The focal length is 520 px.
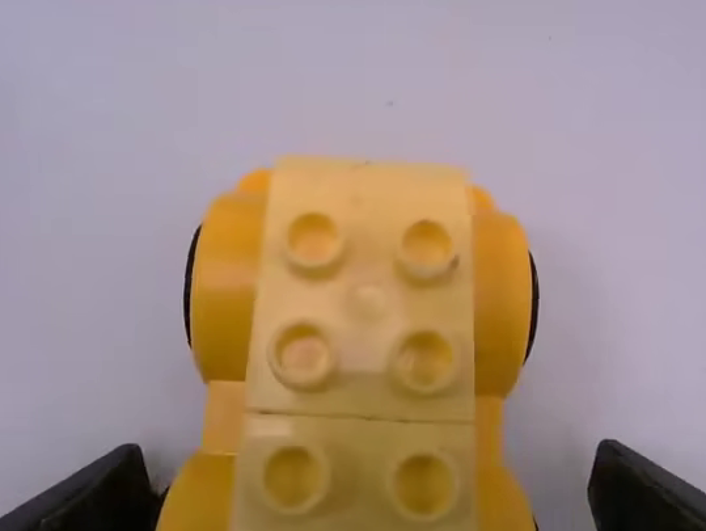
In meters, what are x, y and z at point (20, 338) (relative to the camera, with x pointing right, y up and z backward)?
(-0.069, -0.015, -0.107)

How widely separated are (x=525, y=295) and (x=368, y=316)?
27mm

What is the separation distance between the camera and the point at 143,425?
0.102 meters

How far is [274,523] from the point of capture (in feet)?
0.203

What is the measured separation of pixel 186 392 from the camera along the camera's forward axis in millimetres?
105

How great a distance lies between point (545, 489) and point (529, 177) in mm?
71

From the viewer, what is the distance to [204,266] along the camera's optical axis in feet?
0.248

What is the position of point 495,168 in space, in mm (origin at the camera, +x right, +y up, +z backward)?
(35, 23, -125)

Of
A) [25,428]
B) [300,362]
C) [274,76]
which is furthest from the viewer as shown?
[274,76]

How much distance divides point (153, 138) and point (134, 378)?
2.22 inches

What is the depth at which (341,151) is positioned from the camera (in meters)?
0.125

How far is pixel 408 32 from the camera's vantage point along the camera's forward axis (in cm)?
13.7

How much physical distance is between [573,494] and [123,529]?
0.085 metres

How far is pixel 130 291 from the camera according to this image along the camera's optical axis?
0.111 meters

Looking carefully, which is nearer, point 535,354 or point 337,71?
point 535,354

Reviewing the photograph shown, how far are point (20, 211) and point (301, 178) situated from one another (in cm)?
7.8

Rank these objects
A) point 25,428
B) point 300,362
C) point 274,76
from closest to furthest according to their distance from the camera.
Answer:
1. point 300,362
2. point 25,428
3. point 274,76

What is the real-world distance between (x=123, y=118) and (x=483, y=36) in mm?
94

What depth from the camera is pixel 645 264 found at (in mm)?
117

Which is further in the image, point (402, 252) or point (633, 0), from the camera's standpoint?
point (633, 0)

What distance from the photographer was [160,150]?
0.403 feet

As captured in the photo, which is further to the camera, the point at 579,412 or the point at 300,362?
the point at 579,412

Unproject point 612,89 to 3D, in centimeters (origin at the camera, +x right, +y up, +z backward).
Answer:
(6.8, 4.6, -13.4)
